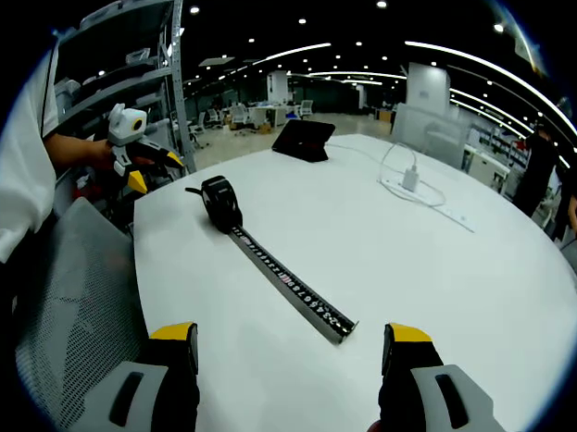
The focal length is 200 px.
Can you tell how far the point at (441, 199) is from the camera? Answer in a sentence. The depth is 0.41 meters.
How far away does the point at (364, 92) sit from the point where this was shot? Tell me briefly. Approximately 4.80 meters.
Distance of the point at (270, 125) from the lens? Answer in a sentence. It's 4.23 meters away.
please estimate depth for the point at (424, 101)
Tell me briefly. About 3.33 meters from the camera.
Depth of the point at (390, 192) from the viewer? Tell me briefly. Maybe 0.42 meters.
How much deeper does the point at (220, 120) sit in the image than the point at (373, 376)? Answer in a sentence. My estimate is 4.72 meters.
How long would a straight line from the point at (364, 92) to the point at (390, 192) be? Tell me briefly. Just about 6.12 meters.
